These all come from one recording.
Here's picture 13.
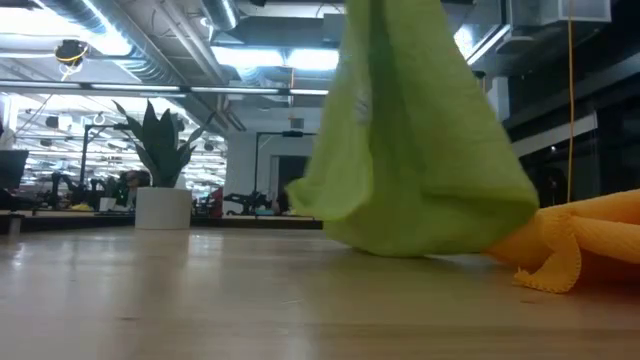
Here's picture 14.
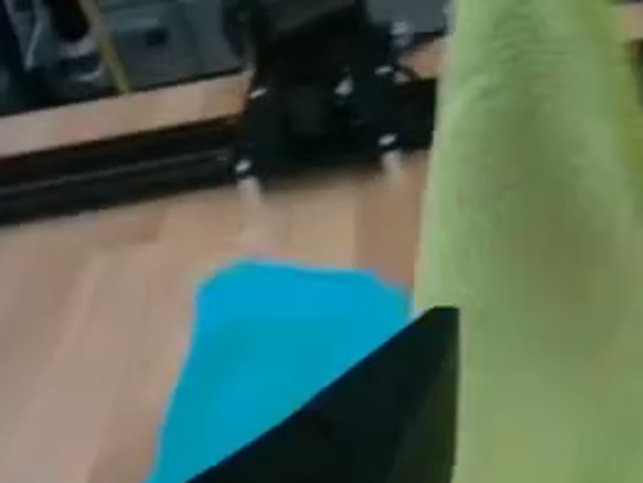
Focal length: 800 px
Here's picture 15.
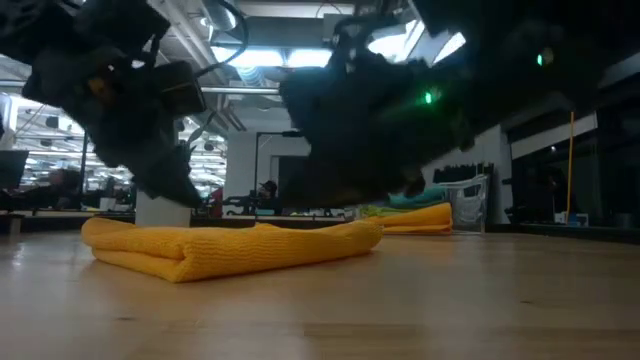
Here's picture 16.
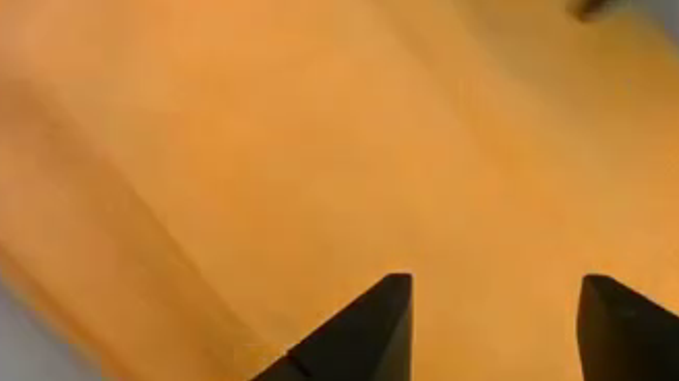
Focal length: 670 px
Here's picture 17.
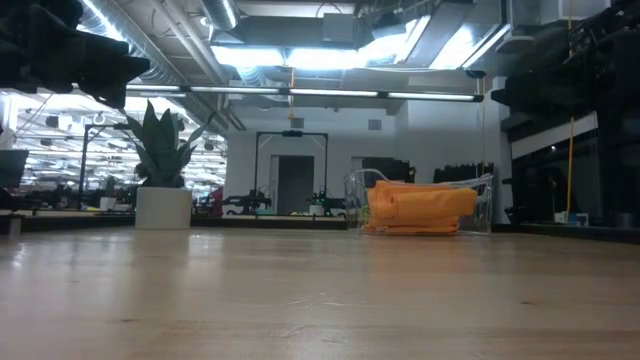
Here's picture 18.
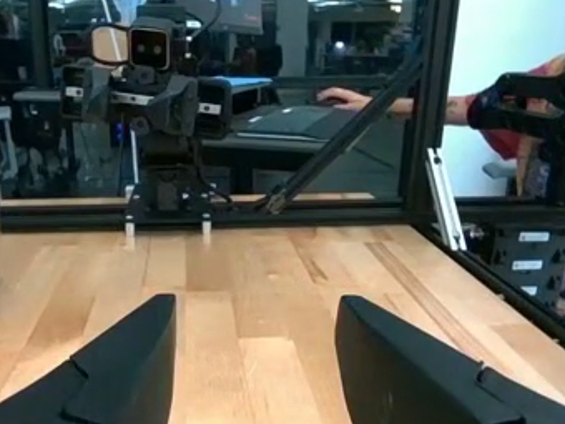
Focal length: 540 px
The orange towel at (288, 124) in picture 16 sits 153mm from the camera.
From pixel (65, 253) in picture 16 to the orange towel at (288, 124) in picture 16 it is 51mm.
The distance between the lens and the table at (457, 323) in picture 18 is 526mm.
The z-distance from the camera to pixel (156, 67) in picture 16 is 150mm.
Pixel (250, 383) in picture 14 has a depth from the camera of 460mm.
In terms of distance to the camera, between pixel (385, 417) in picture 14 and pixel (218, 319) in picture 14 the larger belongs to pixel (218, 319) in picture 14.
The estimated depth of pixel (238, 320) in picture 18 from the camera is 505mm.
